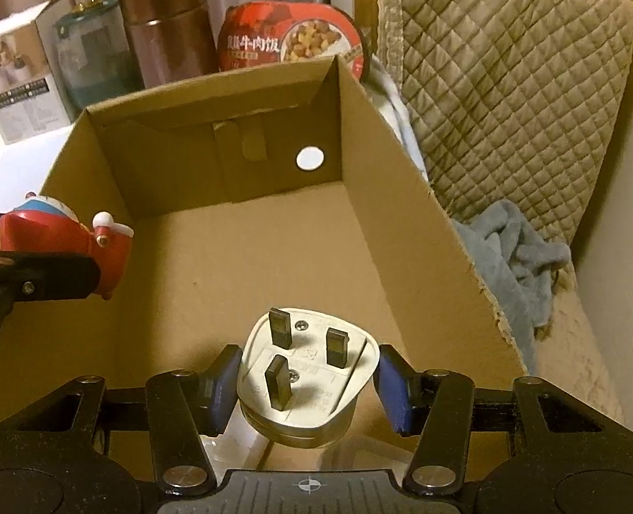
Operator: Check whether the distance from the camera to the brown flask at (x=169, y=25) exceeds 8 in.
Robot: Yes
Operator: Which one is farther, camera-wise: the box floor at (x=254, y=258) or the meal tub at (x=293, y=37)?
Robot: The meal tub
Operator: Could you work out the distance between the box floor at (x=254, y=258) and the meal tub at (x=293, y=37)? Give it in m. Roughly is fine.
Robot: 0.29 m
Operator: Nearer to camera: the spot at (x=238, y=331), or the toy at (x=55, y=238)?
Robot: The toy at (x=55, y=238)
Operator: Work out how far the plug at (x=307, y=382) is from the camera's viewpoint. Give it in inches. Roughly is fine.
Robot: 5 in
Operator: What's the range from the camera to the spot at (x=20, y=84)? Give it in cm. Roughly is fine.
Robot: 47 cm
